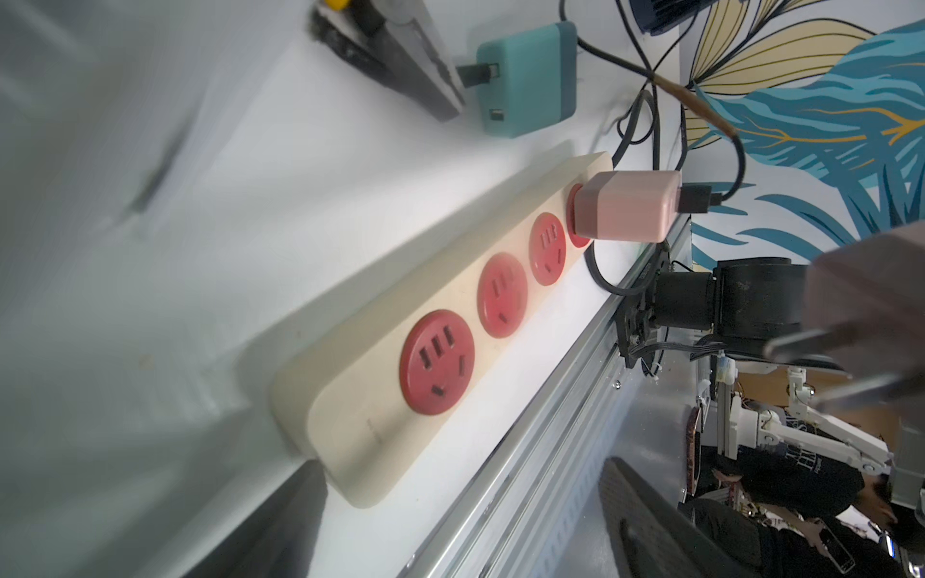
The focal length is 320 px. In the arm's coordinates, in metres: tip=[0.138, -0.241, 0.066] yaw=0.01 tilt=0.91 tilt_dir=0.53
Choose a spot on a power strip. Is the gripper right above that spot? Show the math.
Power strip: pixel (364, 398)
Where the gripper would land: (402, 437)
Offset right in the image ≈ -0.014 m
Offset up in the image ≈ 0.017 m
Image right, in the arm's axes = (cos(yaw), sin(yaw)) = (cos(0.01), sin(0.01)) = (1.000, 0.010)
Image up, in the arm's axes = (-sin(yaw), cos(yaw)) = (-0.010, 1.000)
Move = offset right · image right + offset up · image up = -0.014 · (1.000, 0.010) + 0.017 · (-0.010, 1.000) = (-0.014, 0.017) m
New position = tip + move = (0.138, -0.241) + (-0.014, 0.017) = (0.124, -0.224) m
Distance to move = √((-0.014)² + 0.017²) = 0.022 m
Lined up (within 0.02 m)? 0.022 ≥ 0.02, so no
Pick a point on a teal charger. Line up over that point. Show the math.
Teal charger: pixel (528, 93)
Where the gripper would land: (402, 437)
Offset right in the image ≈ 0.073 m
Offset up in the image ≈ 0.134 m
Image right, in the arm's axes = (cos(yaw), sin(yaw)) = (cos(0.01), sin(0.01)) = (1.000, 0.010)
Image up, in the arm's axes = (-sin(yaw), cos(yaw)) = (-0.010, 1.000)
Move = offset right · image right + offset up · image up = 0.073 · (1.000, 0.010) + 0.134 · (-0.010, 1.000) = (0.072, 0.135) m
New position = tip + move = (0.138, -0.241) + (0.072, 0.135) = (0.210, -0.106) m
Distance to move = √(0.072² + 0.135²) = 0.153 m
Lined up before the move (within 0.02 m)? 0.153 ≥ 0.02, so no
